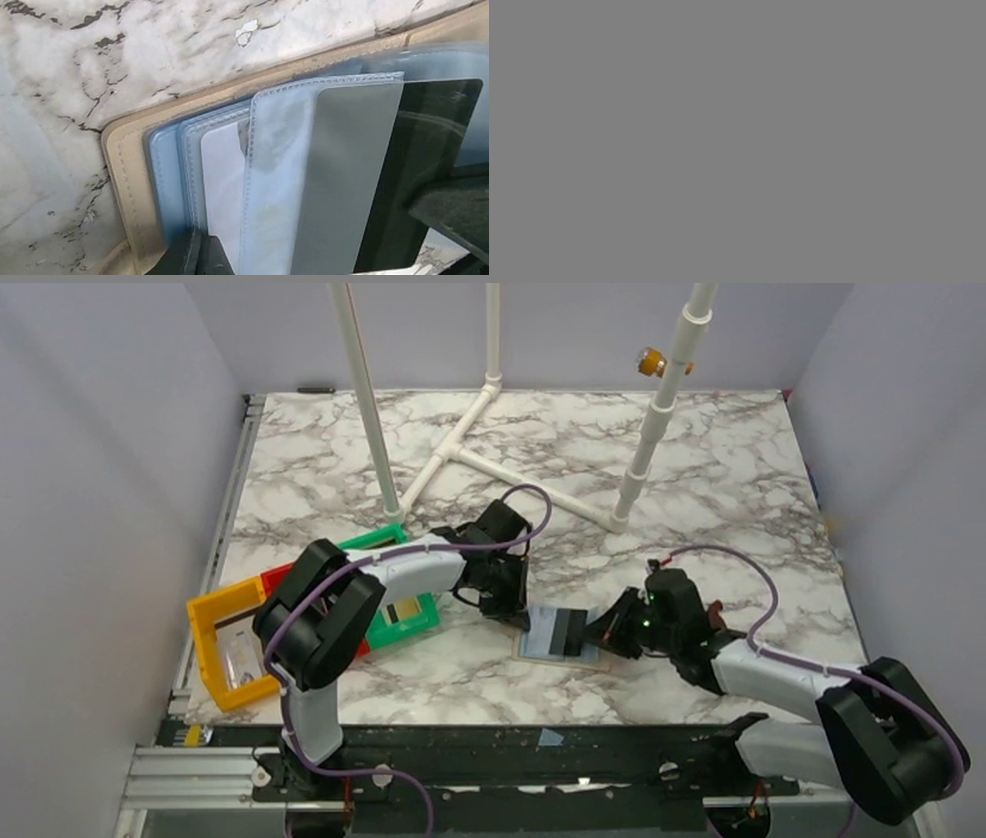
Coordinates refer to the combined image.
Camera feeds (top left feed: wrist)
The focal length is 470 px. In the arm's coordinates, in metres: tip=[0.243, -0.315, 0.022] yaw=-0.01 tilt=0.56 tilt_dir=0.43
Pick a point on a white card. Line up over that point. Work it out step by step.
White card: at (222, 183)
Going straight down, the gripper lands at: (183, 229)
Gap right in the picture ≈ 0.010 m
Gap up in the picture ≈ 0.020 m
Picture right, in the arm's axes = (cos(yaw), sin(yaw)) = (cos(-0.01), sin(-0.01)) = (1.000, -0.010)
Picture up, in the arm's axes = (-sin(yaw), cos(yaw)) = (0.010, 1.000)
Move = gap right × picture right + gap up × picture up = 0.010 × (1.000, -0.010) + 0.020 × (0.010, 1.000) = (0.010, 0.020) m
Goal = tip + move = (0.243, -0.315) + (0.010, 0.020) = (0.253, -0.295) m
Distance to move = √(0.010² + 0.020²) = 0.022 m
Lined up before the move (within 0.02 m)? 0.022 ≥ 0.02, so no
